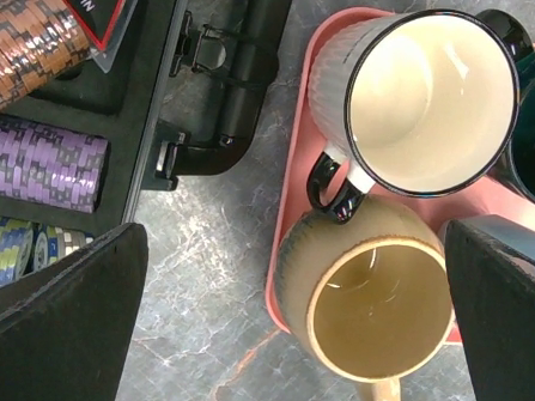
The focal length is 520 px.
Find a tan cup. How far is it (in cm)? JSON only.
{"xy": [360, 273], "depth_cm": 34.9}
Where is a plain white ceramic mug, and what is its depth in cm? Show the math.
Pixel: (413, 74)
Opposite edges: (417, 196), (421, 11)
Span in the image = sqrt((421 - 417)^2 + (196 - 11)^2) = 185 px
True span ≈ 8.7 cm
Depth = focal length * true span / span in the image = 520 * 8.7 / 185 = 24.5 cm
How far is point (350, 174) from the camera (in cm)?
25.5
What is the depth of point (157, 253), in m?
0.33
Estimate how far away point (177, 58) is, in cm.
26.0
